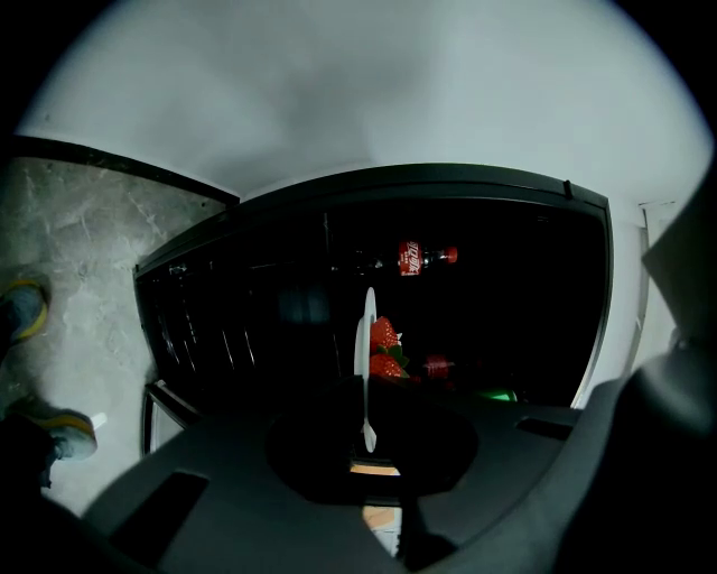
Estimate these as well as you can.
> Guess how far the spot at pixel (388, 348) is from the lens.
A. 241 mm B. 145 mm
B. 145 mm
